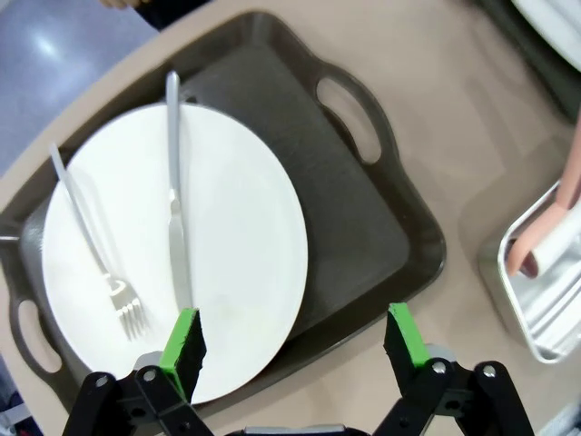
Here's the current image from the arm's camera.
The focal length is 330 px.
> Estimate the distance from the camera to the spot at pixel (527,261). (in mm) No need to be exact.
217
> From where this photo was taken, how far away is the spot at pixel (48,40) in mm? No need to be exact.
1256
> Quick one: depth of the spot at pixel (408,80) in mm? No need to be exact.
275
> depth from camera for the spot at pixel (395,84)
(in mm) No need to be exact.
275
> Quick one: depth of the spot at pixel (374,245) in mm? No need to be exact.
263
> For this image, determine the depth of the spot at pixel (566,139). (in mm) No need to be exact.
256
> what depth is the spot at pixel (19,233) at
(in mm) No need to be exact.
291
